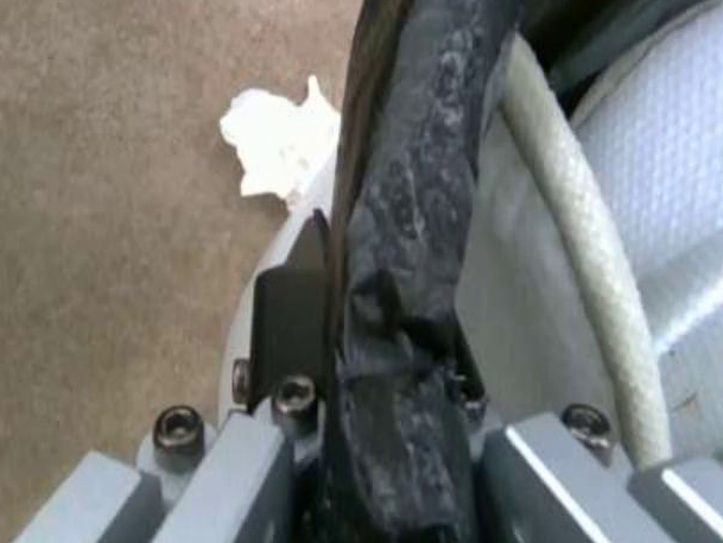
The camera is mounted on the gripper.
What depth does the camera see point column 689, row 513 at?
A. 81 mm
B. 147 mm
A
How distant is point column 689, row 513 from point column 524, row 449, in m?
0.020 m
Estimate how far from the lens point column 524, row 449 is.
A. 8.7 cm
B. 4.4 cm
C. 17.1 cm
A
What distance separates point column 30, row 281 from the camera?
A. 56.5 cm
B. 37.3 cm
B
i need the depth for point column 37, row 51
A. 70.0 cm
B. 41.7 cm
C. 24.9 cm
B
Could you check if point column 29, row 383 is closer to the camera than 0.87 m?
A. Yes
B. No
A
